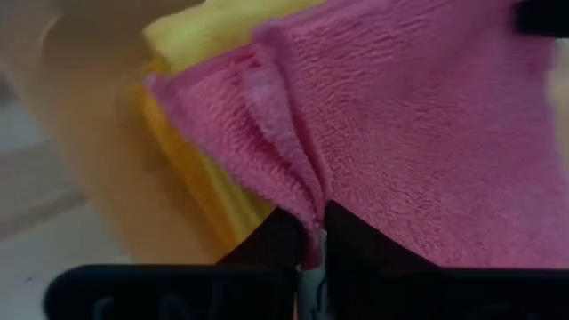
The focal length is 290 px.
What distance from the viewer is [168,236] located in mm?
123

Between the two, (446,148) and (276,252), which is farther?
(446,148)

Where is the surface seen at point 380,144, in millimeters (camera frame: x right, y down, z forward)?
(45, -9, 140)

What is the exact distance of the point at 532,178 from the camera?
18.1 centimetres

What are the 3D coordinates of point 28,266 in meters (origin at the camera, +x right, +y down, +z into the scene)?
(-0.097, 0.039, 0.107)

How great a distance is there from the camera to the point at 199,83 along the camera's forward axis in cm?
9.3

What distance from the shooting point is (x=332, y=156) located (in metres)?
0.121

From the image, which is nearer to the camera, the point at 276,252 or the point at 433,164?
the point at 276,252

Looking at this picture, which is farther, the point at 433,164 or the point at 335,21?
the point at 433,164

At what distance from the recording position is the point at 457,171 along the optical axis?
0.537 feet

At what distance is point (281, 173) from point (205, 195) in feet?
0.140

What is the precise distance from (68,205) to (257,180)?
0.080 metres

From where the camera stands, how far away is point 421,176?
15.3 cm

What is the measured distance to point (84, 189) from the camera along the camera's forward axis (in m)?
0.114

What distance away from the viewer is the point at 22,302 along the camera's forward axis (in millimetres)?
105

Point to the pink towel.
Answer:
(298,190)

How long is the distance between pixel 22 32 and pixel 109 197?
0.072 m
